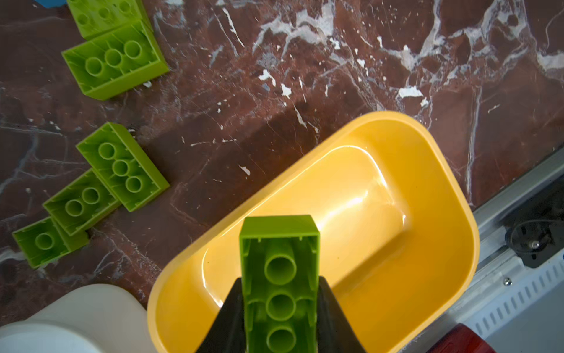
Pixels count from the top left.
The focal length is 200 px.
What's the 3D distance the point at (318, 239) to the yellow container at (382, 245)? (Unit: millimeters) roughly 177 mm
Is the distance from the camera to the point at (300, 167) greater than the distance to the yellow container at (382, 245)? no
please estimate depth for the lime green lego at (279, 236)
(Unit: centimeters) Roughly 7.6 cm from the viewpoint.
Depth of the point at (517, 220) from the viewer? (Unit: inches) Its depth is about 9.2 in.
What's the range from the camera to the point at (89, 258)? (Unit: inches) Around 7.4 in.
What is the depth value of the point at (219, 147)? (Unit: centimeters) 19.3 cm.
